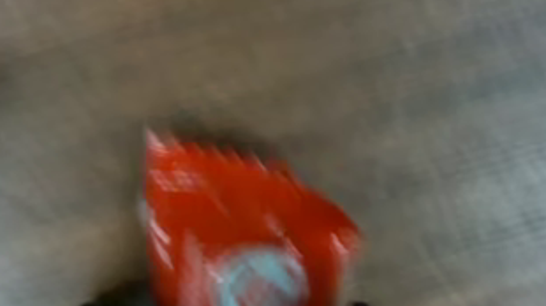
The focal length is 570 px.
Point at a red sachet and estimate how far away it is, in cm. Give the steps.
Position in the image: (252, 241)
Edges: (154, 287), (339, 287)
Size in pixels = 339 - 154 = 185 px
Physical size ≈ 2.8 cm
Depth = focal length × physical size / size in pixels = 570 × 2.8 / 185 = 8.6 cm
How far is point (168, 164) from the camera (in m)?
0.087
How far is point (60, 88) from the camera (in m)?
0.087
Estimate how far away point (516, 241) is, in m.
0.101
